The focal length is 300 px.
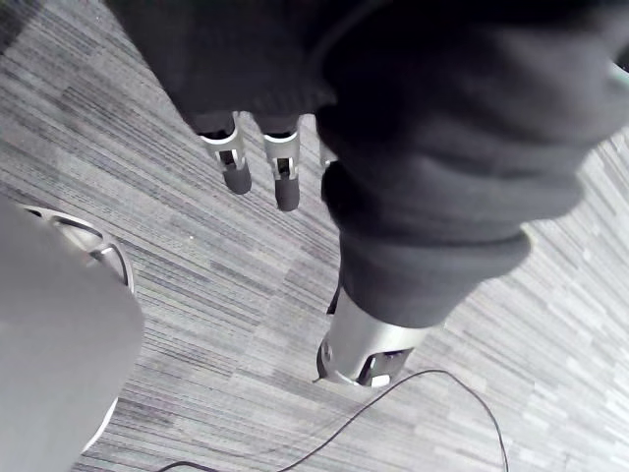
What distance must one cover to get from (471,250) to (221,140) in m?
0.116

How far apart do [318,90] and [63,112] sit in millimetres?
624

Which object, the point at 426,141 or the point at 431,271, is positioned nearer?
the point at 426,141

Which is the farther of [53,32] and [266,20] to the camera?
[53,32]

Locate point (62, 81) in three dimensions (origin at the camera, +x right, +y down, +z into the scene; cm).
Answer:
(-42.6, -27.2, 49.0)

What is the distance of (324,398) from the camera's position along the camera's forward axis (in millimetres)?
741

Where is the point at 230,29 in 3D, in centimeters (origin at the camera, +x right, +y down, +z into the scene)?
(-2.1, -5.0, 6.9)

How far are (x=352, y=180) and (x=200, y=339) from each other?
2.018ft

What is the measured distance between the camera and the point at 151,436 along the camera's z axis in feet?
1.921

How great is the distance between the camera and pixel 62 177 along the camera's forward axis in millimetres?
500

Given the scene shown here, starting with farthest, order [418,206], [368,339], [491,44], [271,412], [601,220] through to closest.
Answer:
[601,220]
[271,412]
[368,339]
[418,206]
[491,44]

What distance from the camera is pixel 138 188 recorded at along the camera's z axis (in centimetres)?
54.4

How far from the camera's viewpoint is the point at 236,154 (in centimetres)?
15.4

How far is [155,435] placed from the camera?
1.931 feet

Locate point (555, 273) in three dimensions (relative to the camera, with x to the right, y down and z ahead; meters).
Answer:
(0.692, 0.080, 0.895)

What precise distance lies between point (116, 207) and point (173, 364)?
313 mm

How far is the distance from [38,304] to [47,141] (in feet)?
1.560

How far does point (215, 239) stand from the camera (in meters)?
0.604

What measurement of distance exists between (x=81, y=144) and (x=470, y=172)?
641 millimetres

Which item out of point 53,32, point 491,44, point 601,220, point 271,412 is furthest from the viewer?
point 601,220

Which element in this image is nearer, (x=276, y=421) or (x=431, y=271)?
(x=431, y=271)

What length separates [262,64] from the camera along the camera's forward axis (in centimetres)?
7.4

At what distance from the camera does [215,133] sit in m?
0.135
